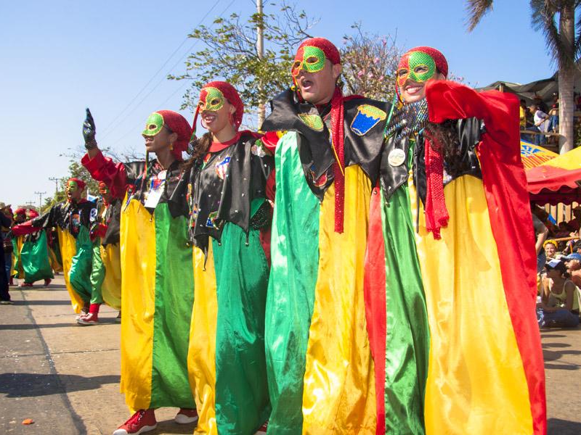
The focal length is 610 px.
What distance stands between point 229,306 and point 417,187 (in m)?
1.23

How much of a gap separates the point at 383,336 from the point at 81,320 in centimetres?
682

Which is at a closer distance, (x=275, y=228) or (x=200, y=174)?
(x=275, y=228)

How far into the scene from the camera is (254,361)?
3304mm

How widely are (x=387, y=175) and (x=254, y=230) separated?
3.00 feet

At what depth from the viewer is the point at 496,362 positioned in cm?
254

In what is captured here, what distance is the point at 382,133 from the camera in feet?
10.0

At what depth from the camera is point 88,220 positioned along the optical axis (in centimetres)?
952

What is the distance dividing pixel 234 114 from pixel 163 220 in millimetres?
847

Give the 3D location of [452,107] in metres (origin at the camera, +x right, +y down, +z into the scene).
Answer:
(0.69, -0.47, 2.63)

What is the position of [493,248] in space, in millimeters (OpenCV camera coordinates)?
(886, 135, 2679)

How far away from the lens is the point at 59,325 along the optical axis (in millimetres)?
8676

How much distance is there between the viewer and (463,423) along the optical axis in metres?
2.50

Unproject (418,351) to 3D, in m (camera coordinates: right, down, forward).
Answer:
(0.58, 0.60, 2.77)

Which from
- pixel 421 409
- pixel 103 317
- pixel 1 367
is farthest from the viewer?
pixel 103 317

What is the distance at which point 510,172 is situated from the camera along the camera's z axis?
9.15 ft

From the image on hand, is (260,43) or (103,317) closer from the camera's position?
(103,317)

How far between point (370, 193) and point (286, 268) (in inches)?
22.1

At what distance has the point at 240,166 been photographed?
3550 mm

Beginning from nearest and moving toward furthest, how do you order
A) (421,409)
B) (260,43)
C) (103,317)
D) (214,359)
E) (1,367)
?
(421,409) < (214,359) < (1,367) < (103,317) < (260,43)

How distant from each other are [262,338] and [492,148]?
1.56 m

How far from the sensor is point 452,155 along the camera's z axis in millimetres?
2768
